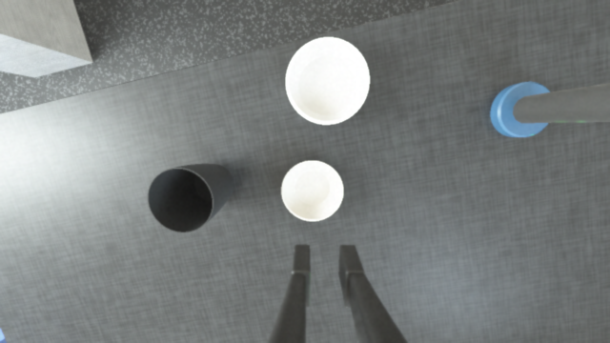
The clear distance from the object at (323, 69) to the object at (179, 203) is 163 millimetres.
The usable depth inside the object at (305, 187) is 28 millimetres.
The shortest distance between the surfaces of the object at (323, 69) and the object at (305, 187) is 63 millimetres.
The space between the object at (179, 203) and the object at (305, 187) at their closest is 90 millimetres.
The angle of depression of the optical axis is 81°.
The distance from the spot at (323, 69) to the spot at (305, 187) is 210 millimetres.
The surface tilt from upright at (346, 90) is 90°.
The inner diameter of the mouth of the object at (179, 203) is 94 millimetres.
